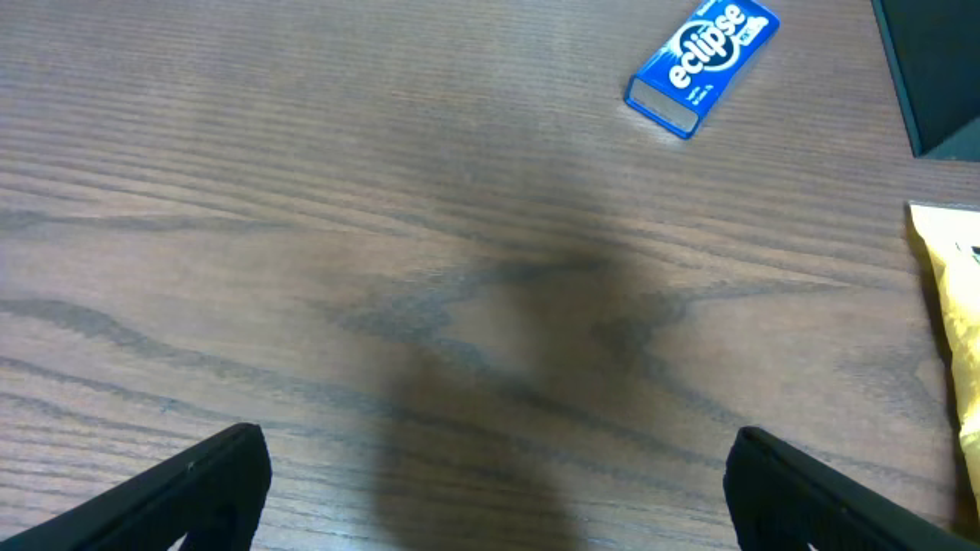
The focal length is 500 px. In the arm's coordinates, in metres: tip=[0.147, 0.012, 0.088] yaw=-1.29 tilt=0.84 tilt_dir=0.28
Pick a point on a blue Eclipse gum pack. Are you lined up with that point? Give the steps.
Blue Eclipse gum pack: at (676, 89)
Going straight down, the gripper lands at: (490, 464)
Gap right in the image ≈ 0.083 m
Gap up in the image ≈ 0.160 m
Image right, in the arm's axes = (cos(yaw), sin(yaw)) = (cos(-1.29), sin(-1.29)) = (0.277, -0.961)
Image up, in the arm's axes = (-sin(yaw), cos(yaw)) = (0.961, 0.277)
Move = gap right × image right + gap up × image up = 0.083 × (0.277, -0.961) + 0.160 × (0.961, 0.277) = (0.177, -0.035) m
New position = tip + move = (0.147, 0.012) + (0.177, -0.035) = (0.324, -0.023) m
Length of the move = √(0.177² + (-0.035)²) = 0.180 m
Lined up (within 0.02 m)? 0.180 ≥ 0.02, so no
